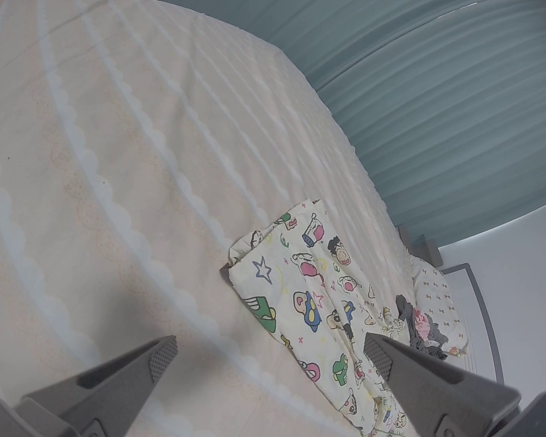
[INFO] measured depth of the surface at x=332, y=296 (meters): 0.262
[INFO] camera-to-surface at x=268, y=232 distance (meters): 0.248
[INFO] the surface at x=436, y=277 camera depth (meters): 1.118
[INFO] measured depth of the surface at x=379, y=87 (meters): 1.119
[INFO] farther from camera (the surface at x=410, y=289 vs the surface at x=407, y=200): surface at x=407, y=200
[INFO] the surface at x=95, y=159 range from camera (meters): 0.131
